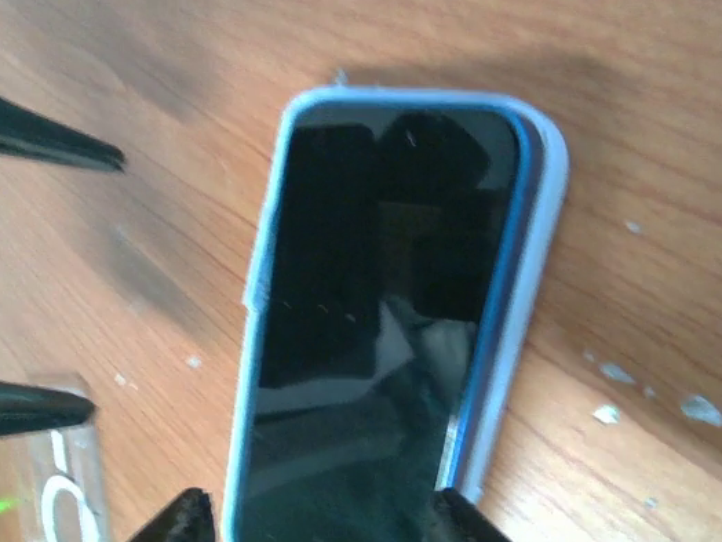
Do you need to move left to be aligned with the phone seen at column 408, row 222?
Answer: No.
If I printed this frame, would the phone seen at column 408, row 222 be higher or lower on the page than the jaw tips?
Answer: Higher.
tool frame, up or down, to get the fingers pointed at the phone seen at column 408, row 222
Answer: Up.
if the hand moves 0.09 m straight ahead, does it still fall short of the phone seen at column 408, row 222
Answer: No.
